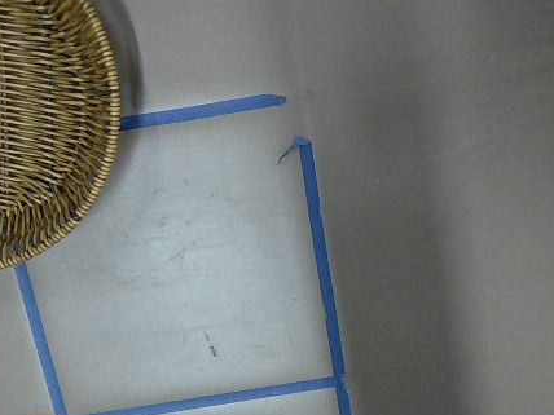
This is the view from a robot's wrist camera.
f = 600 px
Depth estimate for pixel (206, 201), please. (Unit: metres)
Seen from the camera, pixel (206, 201) lies at a depth of 0.462 m.
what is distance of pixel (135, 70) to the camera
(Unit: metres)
The camera sees pixel (135, 70) at a depth of 0.445 m.
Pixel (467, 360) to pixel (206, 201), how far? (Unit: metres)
The direct distance between pixel (467, 360) and pixel (206, 201) works out to 0.250 m.
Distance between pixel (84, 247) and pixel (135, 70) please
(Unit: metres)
Straight-line distance, pixel (84, 247) to pixel (135, 70): 0.140 m.
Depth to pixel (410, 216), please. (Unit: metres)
Pixel (410, 216) has a depth from the camera of 0.463 m.
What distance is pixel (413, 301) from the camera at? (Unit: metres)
Seen from the camera, pixel (413, 301) lies at a depth of 0.476 m.
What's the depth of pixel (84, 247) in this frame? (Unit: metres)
The camera sees pixel (84, 247) at a depth of 0.469 m.
